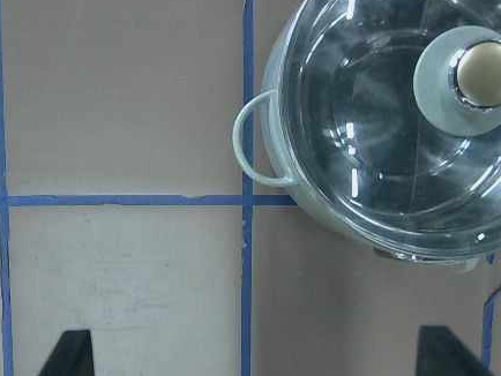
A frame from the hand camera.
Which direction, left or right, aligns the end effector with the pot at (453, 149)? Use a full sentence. With respect to the fingers, the pot at (453, 149) is located on the right.
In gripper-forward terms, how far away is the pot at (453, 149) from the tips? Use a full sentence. The along-axis distance from the fingertips to the pot at (453, 149) works out to 33.1 cm.
